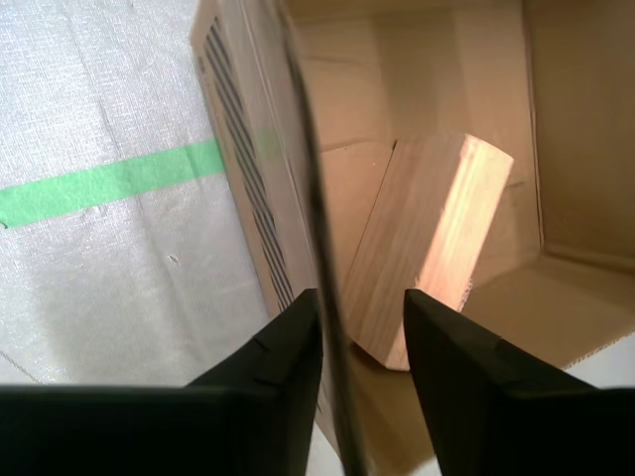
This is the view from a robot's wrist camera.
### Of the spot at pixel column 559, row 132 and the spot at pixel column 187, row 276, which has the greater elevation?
the spot at pixel column 559, row 132

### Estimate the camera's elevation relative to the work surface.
about 9.0 inches

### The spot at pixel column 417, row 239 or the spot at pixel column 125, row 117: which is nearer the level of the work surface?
the spot at pixel column 125, row 117

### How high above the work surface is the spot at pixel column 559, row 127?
about 1.2 inches

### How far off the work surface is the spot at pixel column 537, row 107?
about 0.6 inches

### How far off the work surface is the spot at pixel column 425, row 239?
about 2.6 inches

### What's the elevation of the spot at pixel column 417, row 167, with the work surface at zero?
about 1.7 inches

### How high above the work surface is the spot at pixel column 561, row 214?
about 0.9 inches

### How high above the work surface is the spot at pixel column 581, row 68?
about 2.1 inches

